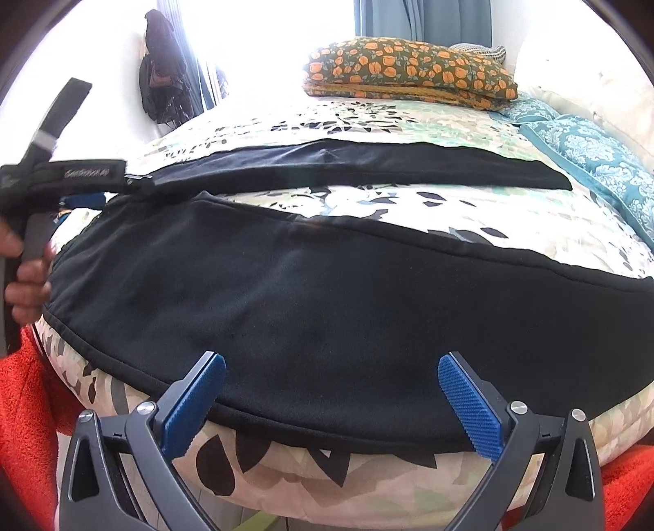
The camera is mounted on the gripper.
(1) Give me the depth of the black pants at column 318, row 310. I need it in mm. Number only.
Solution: 160
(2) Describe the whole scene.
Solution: A pair of black pants lies spread across a bed with a leaf-patterned cover. Behind it are an orange-flowered folded cloth or pillow and blue patterned pillows, with a bright window and blue-grey curtains beyond. Two gripper jaws with blue pads reach in from the bottom, and a hand holds a black device at the left.
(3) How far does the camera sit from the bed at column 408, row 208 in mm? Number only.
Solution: 246
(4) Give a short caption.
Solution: Black pants spread on a bed in front of a gripper.
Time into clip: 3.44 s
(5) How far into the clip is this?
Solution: 3.44 s
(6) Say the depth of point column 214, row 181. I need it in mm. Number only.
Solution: 280
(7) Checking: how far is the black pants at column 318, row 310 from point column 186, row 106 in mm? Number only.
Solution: 2744
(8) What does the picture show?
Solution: It shows black pants laid out on a patterned bed, with blue-padded gripper jaws in front and a hand holding a black device at the left.
